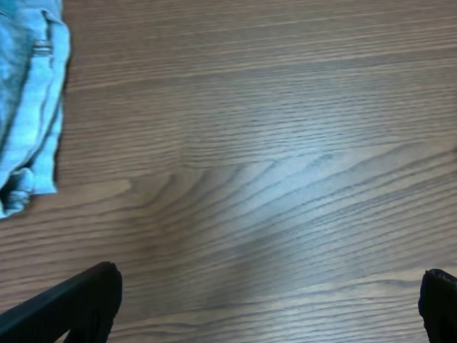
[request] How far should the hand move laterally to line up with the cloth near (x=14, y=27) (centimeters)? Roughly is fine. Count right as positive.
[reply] -21
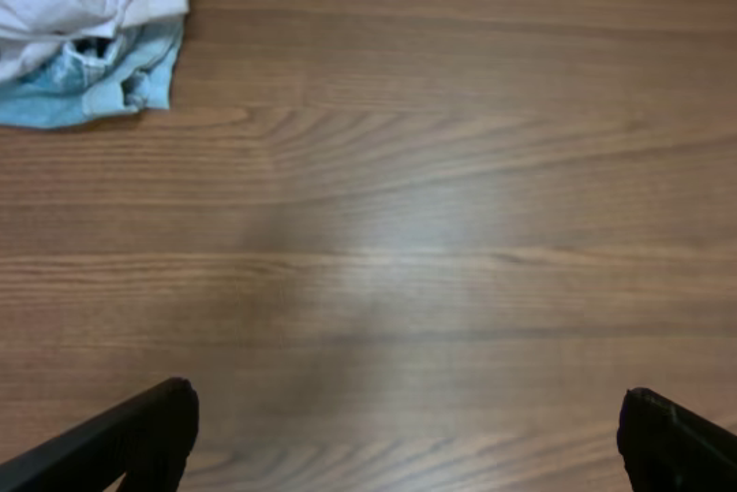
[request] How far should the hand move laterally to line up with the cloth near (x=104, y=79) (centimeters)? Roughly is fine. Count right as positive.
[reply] -22
